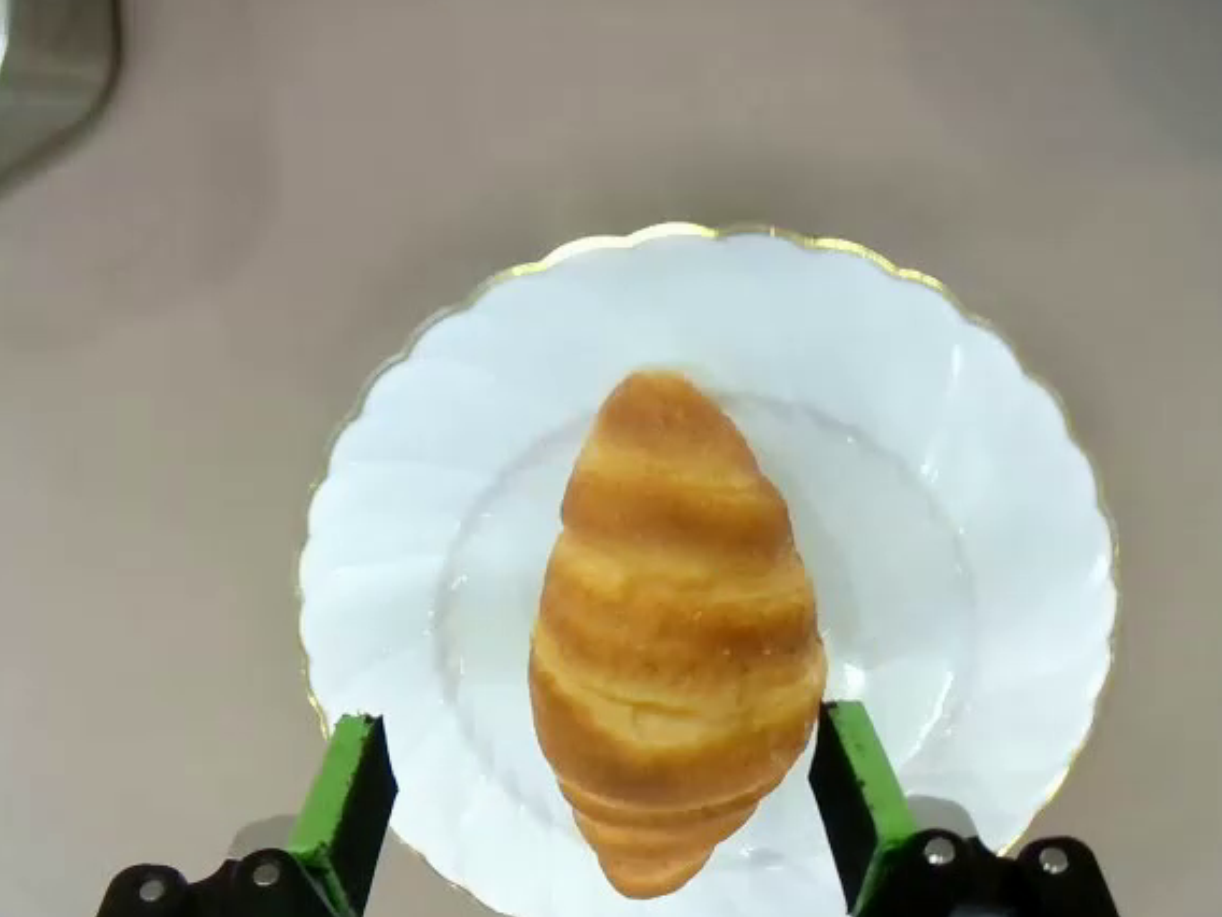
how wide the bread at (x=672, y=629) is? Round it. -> 6 cm.
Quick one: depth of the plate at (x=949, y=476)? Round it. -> 16 cm.
